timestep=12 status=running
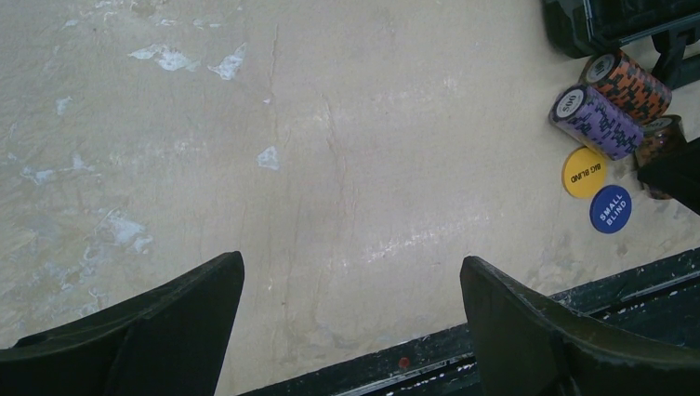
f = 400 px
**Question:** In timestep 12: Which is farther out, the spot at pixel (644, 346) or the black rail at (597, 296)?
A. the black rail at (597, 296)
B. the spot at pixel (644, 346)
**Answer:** A.

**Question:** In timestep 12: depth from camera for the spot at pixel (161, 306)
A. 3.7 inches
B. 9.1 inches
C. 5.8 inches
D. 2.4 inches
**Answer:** A.

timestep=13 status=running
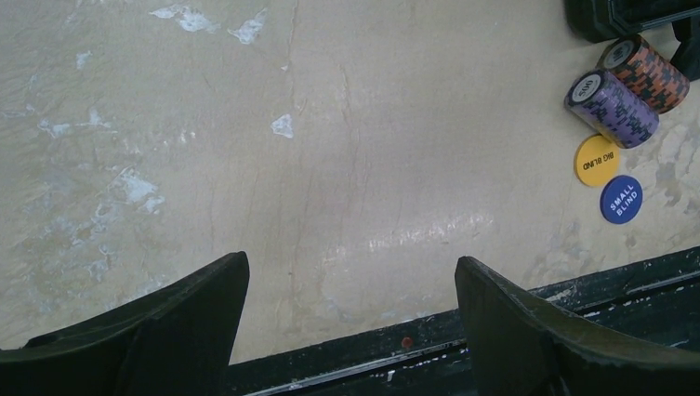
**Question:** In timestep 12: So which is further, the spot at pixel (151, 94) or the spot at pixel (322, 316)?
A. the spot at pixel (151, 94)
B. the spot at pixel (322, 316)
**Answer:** B.

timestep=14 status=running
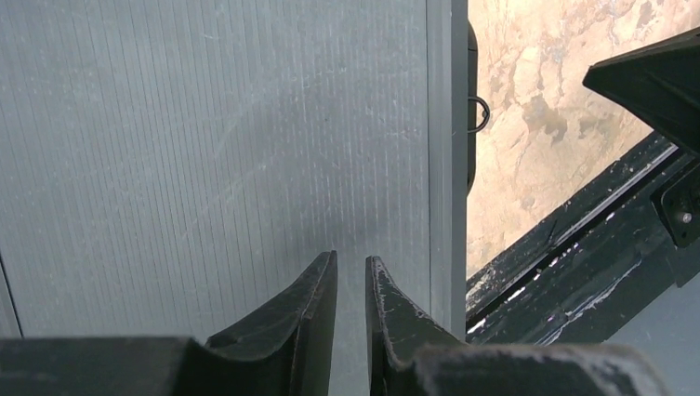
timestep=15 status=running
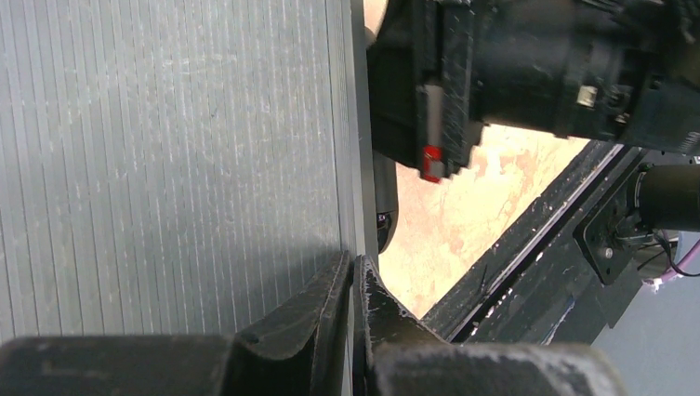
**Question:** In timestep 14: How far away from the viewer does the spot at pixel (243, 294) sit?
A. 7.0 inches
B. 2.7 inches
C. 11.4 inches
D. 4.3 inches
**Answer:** A.

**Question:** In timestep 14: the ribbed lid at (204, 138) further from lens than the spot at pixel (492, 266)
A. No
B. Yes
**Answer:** A.

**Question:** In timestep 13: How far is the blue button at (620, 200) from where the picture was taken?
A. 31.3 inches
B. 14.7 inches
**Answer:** B.

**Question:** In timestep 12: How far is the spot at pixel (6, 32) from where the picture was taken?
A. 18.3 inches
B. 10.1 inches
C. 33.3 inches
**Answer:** B.

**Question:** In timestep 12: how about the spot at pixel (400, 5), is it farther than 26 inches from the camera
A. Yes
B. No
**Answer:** B.

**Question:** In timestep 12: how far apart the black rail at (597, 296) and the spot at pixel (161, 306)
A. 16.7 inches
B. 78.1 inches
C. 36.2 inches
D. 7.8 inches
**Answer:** A.

